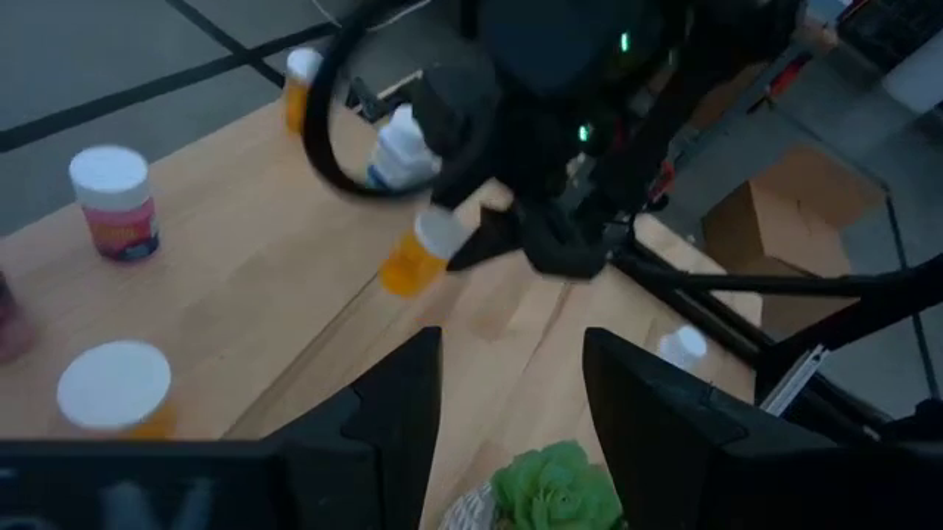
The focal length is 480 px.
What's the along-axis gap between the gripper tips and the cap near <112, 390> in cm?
9.7 cm ahead.
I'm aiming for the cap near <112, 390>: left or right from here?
Left, judging by the image.
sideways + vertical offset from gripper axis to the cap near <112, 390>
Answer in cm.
Move 18.5 cm left and 7.7 cm down.
